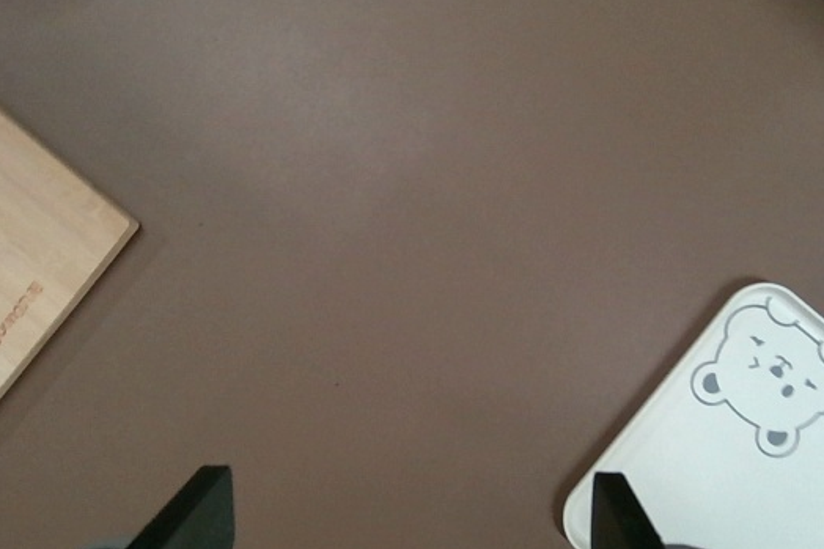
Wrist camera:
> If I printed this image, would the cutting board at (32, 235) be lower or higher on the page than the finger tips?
higher
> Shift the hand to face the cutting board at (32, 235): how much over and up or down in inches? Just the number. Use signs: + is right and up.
-12.4, 2.6
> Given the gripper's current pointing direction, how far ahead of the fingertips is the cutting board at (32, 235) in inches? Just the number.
12.3
